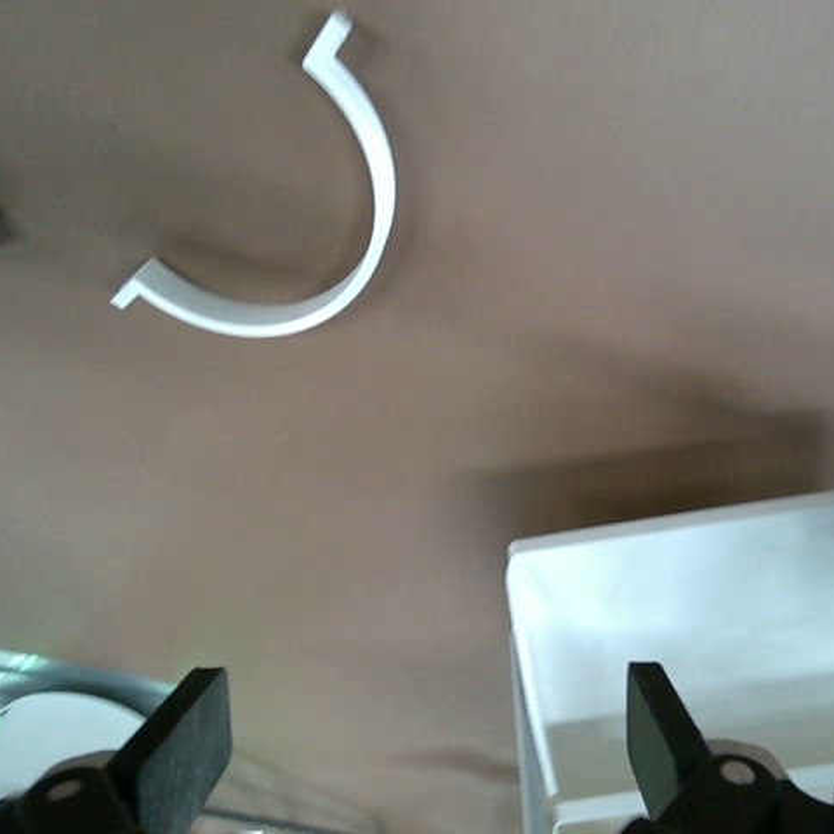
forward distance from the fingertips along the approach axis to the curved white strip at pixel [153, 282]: 0.215 metres
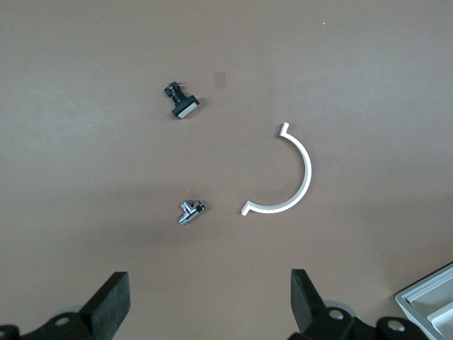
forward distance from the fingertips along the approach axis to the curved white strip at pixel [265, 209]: 0.369 metres
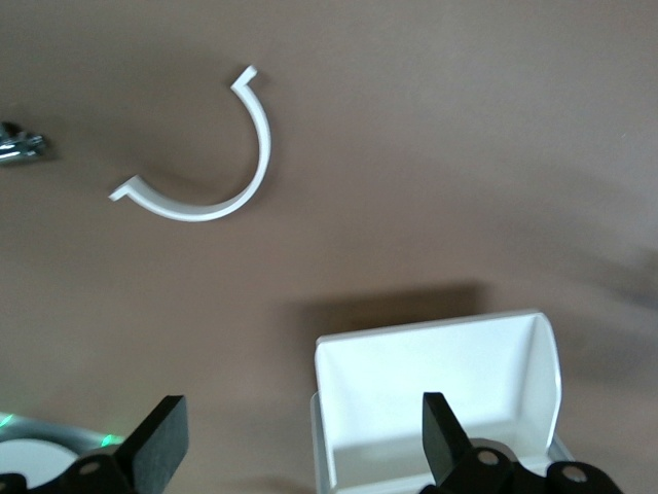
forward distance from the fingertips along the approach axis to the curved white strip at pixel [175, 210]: 0.266 metres
